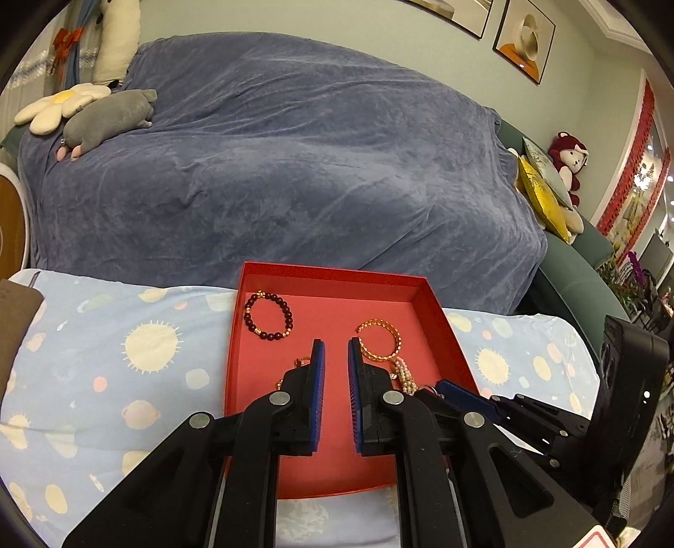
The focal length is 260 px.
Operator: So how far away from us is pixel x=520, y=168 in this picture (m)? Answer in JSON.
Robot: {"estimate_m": 1.096}
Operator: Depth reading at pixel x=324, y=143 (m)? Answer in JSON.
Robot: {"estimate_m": 0.853}
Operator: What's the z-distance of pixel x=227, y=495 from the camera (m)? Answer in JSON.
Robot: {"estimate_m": 0.039}
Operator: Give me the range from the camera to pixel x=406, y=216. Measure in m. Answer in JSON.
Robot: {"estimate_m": 0.733}
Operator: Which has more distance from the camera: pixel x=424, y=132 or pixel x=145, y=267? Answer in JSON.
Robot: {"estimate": "pixel x=424, y=132"}
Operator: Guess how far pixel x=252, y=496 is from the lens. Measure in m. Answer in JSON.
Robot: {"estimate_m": 0.040}
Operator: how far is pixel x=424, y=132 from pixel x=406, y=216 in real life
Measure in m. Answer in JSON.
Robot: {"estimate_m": 0.591}
